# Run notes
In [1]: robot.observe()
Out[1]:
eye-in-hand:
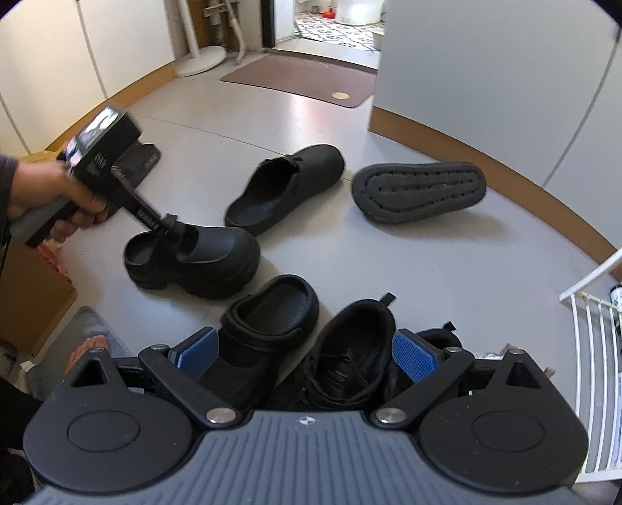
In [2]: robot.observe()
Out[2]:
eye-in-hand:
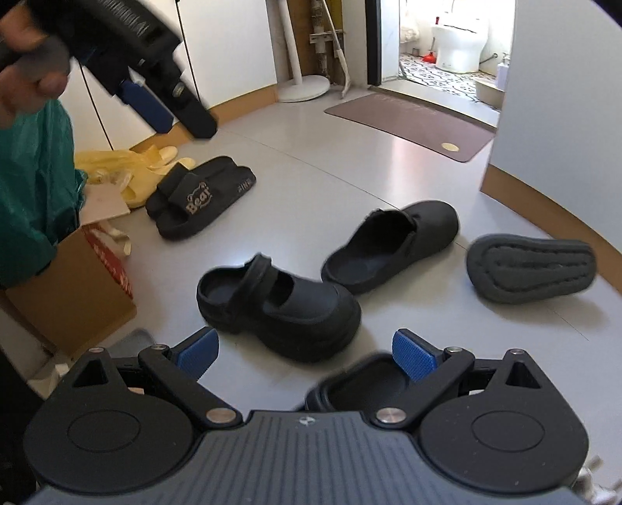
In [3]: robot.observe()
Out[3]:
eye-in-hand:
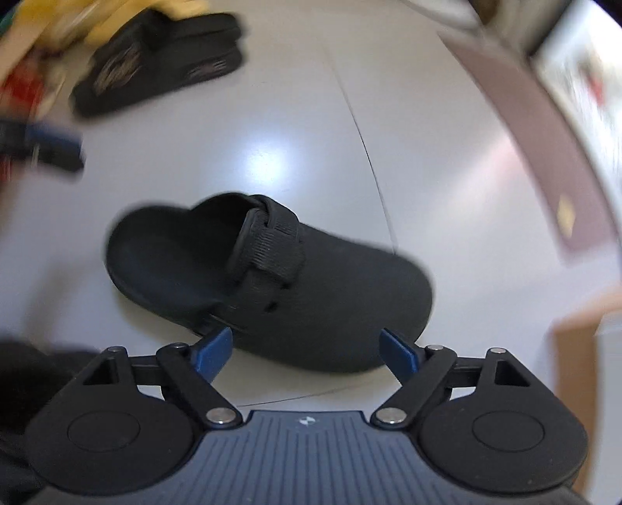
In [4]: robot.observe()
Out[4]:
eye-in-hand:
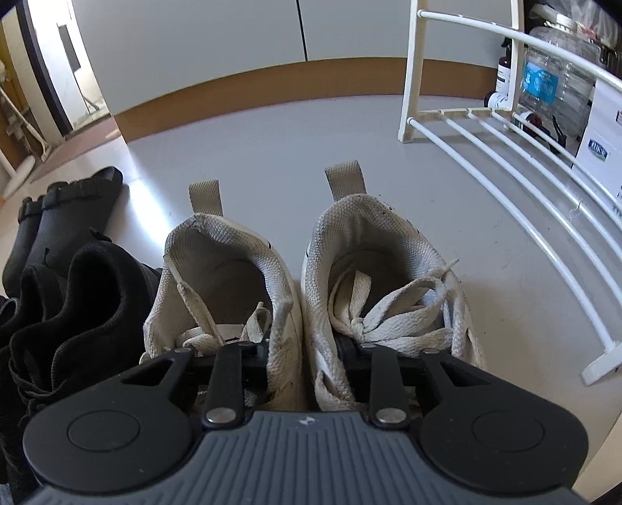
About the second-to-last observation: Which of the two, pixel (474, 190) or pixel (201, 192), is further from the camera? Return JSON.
{"value": "pixel (474, 190)"}
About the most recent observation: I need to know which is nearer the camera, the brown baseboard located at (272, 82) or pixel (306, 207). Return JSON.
{"value": "pixel (306, 207)"}
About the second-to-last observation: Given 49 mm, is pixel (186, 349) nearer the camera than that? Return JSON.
{"value": false}
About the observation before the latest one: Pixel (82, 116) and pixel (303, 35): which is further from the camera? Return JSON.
{"value": "pixel (303, 35)"}
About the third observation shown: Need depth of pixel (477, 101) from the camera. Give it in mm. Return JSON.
{"value_mm": 427}
